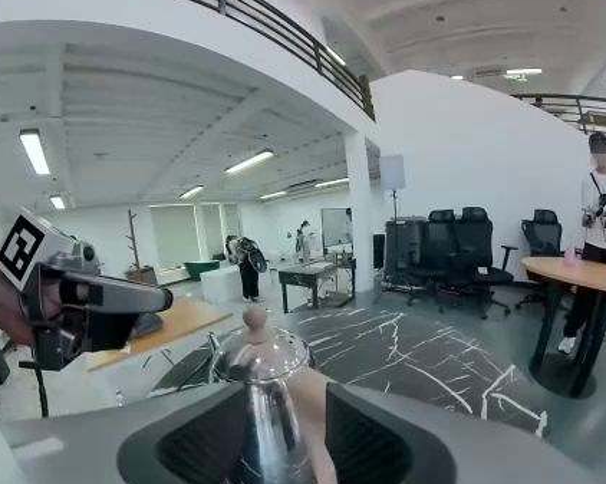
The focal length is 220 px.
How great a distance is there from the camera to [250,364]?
0.537ft

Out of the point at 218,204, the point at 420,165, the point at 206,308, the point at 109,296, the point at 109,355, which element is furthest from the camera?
the point at 218,204

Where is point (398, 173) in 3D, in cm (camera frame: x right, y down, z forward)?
(111.4, -82.4, 247.1)

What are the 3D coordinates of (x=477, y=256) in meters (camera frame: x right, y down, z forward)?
(1.954, 0.094, 2.118)

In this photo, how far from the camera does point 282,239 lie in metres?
6.34

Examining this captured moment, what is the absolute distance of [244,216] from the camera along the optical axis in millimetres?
6340

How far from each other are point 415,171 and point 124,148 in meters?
4.60

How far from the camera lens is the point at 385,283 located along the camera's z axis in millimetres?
3074

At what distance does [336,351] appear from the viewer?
19.45 inches

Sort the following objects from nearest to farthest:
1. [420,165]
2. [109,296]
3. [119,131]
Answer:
[109,296] → [119,131] → [420,165]

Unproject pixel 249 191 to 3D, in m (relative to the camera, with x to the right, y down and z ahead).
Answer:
(-1.502, -1.449, 6.067)

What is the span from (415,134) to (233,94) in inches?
112.86

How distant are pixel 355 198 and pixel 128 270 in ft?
19.97

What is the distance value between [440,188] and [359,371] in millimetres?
3651

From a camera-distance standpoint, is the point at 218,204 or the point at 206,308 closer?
the point at 206,308

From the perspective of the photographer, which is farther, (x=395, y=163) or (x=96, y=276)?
(x=395, y=163)

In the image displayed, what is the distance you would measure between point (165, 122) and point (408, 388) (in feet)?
11.23

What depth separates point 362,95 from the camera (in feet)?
12.77

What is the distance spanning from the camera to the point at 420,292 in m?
2.75

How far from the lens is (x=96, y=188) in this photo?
3731 millimetres

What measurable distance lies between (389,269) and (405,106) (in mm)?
2812

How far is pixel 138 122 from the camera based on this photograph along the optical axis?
86.02 inches

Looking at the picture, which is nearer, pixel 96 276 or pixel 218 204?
pixel 96 276
